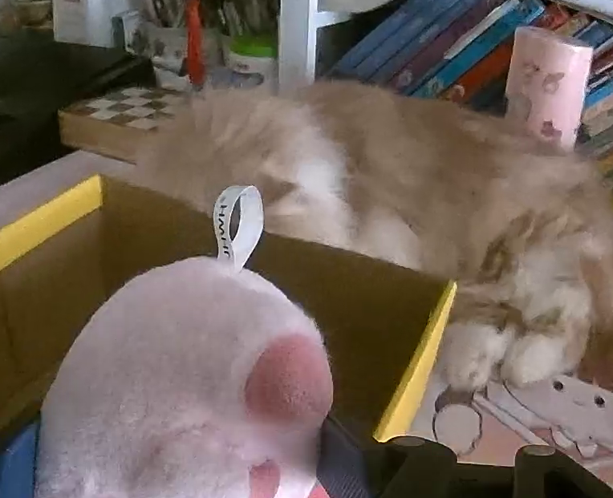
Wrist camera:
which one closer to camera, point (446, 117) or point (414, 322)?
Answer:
point (414, 322)
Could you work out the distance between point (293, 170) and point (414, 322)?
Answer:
176 mm
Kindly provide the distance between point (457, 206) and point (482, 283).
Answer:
64 mm
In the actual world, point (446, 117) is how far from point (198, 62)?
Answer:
368 mm
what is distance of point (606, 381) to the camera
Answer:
431 mm
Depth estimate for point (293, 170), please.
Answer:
456 mm
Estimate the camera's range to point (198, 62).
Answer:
758 mm
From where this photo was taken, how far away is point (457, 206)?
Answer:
473 mm
